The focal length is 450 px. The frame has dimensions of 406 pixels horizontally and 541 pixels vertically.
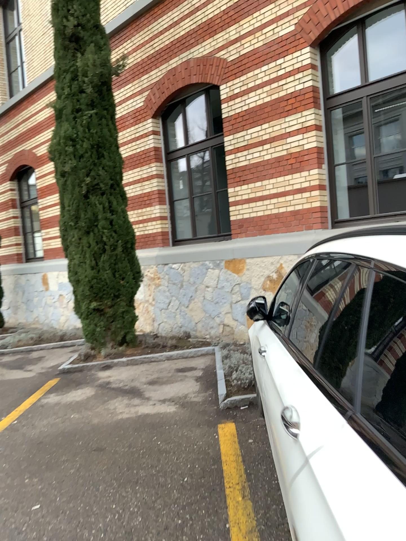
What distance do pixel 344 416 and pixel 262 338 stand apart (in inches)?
55.0

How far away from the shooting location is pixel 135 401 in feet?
15.7

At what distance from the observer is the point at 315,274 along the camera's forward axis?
1883 mm

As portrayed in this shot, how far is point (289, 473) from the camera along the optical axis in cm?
144

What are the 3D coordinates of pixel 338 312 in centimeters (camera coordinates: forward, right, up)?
(138, 42, -15)

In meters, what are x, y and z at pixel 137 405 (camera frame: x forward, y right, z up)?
(4.64, -0.66, -1.45)

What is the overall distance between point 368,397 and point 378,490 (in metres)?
0.28

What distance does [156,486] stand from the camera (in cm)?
294

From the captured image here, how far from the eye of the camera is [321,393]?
4.26 ft

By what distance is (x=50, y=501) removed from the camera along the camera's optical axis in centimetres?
291

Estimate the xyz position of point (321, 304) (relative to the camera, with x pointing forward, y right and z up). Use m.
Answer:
(1.69, 0.45, -0.15)

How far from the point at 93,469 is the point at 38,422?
56.3 inches

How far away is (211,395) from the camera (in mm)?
4770

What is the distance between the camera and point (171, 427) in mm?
3961

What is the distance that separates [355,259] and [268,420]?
0.88 m

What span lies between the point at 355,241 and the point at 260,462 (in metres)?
2.13

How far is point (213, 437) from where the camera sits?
143 inches
